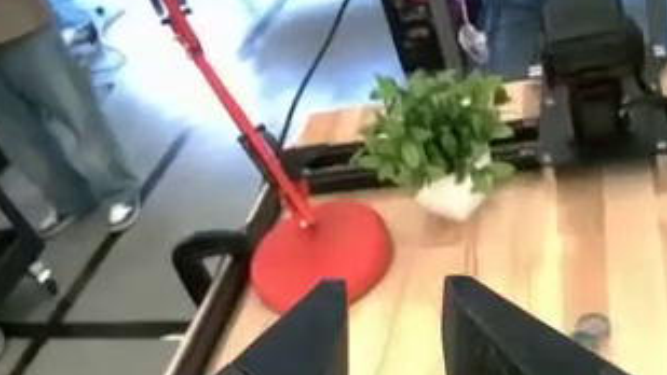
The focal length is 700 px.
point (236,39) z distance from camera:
3.955 m
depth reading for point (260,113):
3.113 m
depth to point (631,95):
0.716 m
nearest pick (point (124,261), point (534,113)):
Point (534,113)
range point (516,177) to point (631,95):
0.142 m
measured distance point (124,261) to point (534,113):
2.020 m
